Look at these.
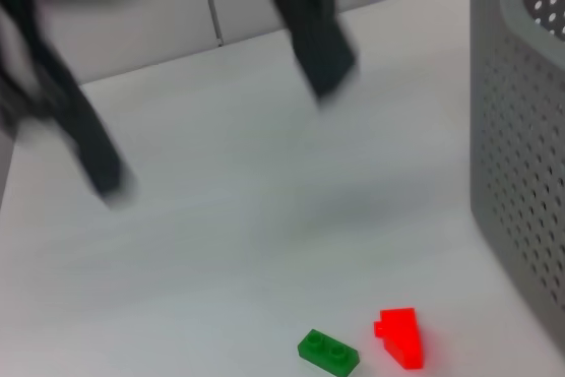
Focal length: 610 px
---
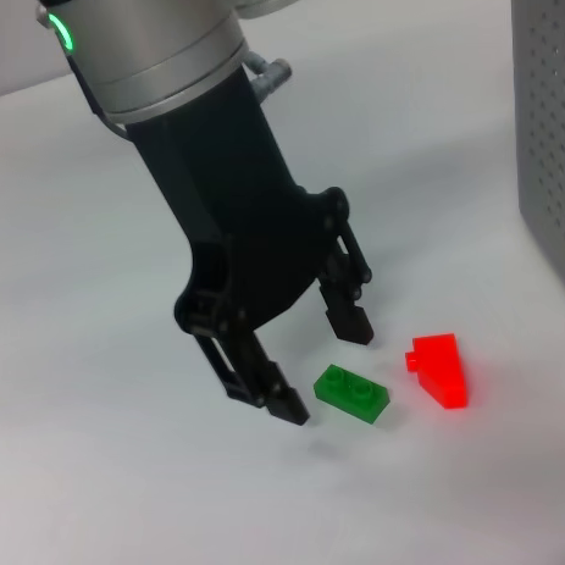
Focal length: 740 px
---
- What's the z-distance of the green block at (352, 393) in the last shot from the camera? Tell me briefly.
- About 0.335 m.
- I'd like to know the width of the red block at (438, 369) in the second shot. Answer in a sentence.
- It's about 0.020 m across.
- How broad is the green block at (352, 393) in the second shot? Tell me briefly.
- 0.017 m
